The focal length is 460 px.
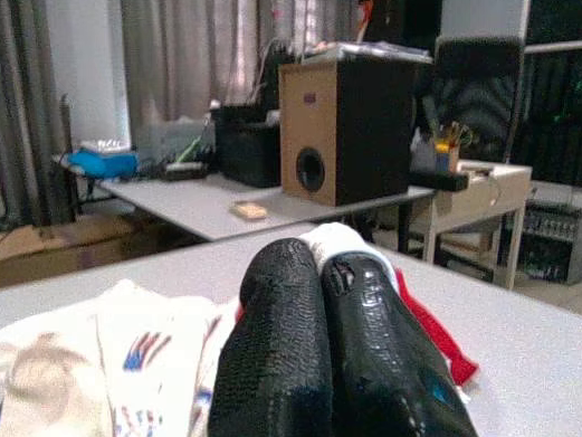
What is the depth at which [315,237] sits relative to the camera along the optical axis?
0.317ft

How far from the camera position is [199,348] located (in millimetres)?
408

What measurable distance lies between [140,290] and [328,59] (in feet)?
2.57

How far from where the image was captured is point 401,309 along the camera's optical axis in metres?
0.07

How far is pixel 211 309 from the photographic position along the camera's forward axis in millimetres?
487

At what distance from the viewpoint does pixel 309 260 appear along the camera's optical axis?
0.09 m

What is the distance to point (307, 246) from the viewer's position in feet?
0.30

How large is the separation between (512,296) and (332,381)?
727 millimetres

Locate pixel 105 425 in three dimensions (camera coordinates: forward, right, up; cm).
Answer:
(34.9, -14.5, -16.2)

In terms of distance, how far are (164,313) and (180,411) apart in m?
0.12

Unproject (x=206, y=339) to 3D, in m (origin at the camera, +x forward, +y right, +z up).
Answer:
(0.424, -0.080, -0.114)

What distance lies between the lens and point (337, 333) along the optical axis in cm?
6.8

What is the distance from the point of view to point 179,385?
0.37 meters

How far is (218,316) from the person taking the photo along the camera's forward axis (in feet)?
1.52

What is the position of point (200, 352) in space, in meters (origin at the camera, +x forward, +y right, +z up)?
(0.405, -0.081, -0.121)
